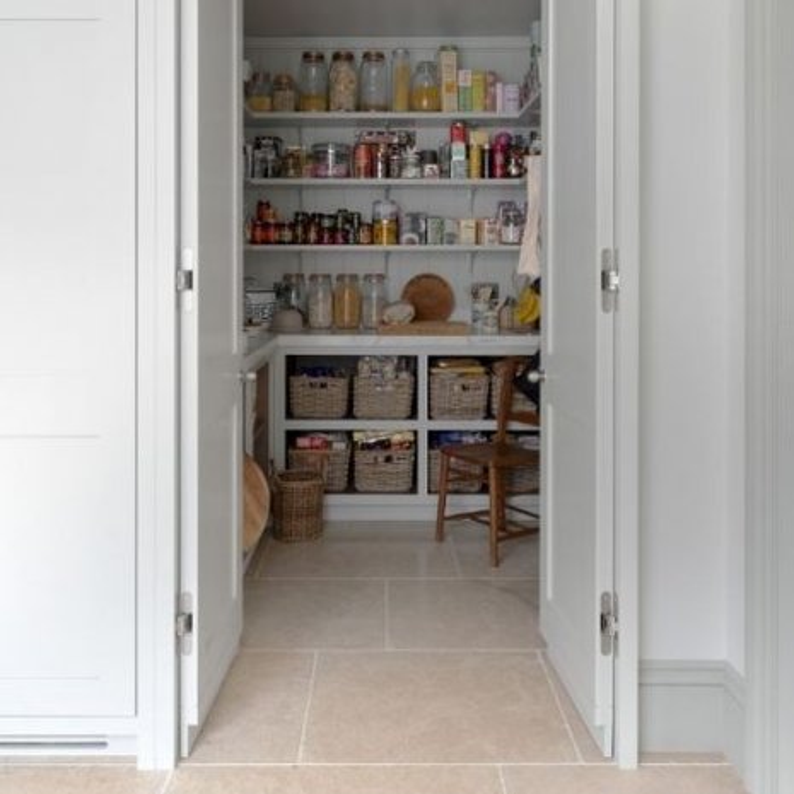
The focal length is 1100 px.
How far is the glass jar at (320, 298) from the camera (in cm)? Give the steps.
Endpoints: (320, 273), (320, 329)
Actual span ≈ 28.2 cm
Apparent span = 329 − 273 = 56 px
Depth = focal length × actual span / apparent span = 1100 × 28.2 / 56 = 553.9 cm
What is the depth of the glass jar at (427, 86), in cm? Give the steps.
Endpoints: (425, 60), (425, 111)
Actual span ≈ 25.2 cm
Apparent span = 111 − 60 = 51 px
Depth = focal length × actual span / apparent span = 1100 × 25.2 / 51 = 543.5 cm
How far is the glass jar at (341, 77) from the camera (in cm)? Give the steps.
Endpoints: (343, 50), (342, 111)
Actual span ≈ 30.2 cm
Apparent span = √((343 − 342)² + (111 − 50)²) = 61 px
Depth = focal length × actual span / apparent span = 1100 × 30.2 / 61 = 544.6 cm
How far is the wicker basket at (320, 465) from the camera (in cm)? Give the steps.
Endpoints: (287, 465), (350, 465)
Actual span ≈ 29.2 cm
Apparent span = 350 − 287 = 63 px
Depth = focal length × actual span / apparent span = 1100 × 29.2 / 63 = 509.8 cm
